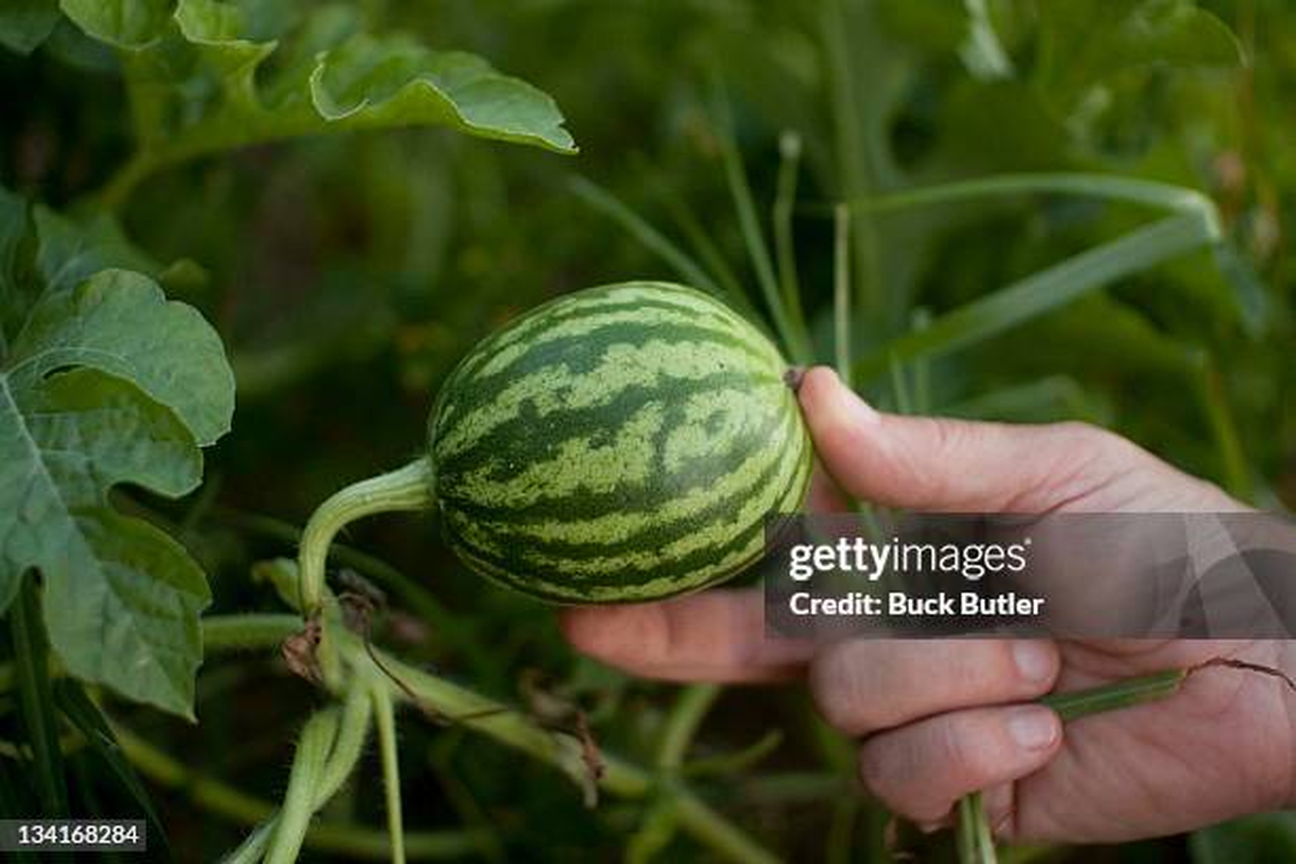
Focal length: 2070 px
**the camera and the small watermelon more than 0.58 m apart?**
no

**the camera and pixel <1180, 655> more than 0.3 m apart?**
yes

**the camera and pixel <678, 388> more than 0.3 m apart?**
yes

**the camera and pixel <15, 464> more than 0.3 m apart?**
yes

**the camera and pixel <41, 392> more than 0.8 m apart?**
no

